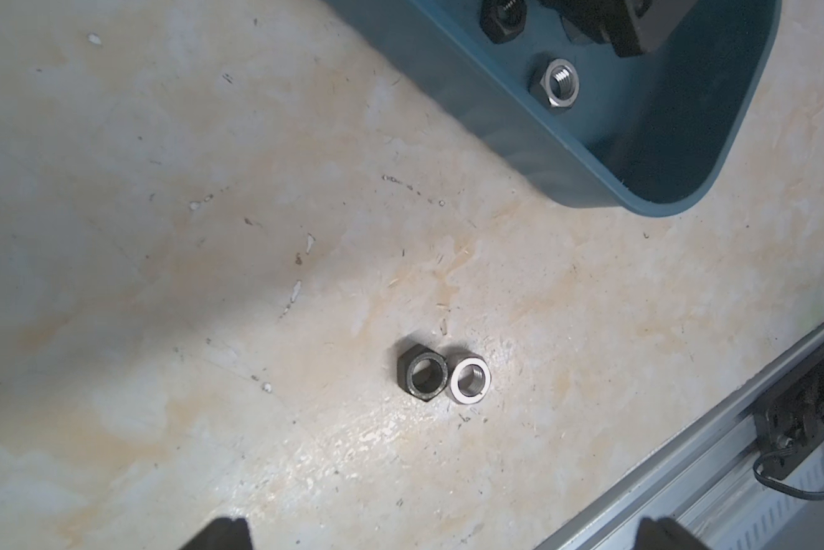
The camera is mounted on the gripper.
Question: Operator check: the black nut @ <505, 9> left or right of TCP?
Answer: right

Question: Would the gripper still be short of the silver nut @ <555, 86> after advancing 8.1 cm in the direction it points? Reply YES or NO.
Answer: YES

Question: Sideways move to line up with the silver nut @ <555, 86>, please. In centimeters, please.
Answer: 7.0 right

Question: what depth is the black nut @ <505, 9> at
In centimeters, please. Just the number.
Answer: 20.9

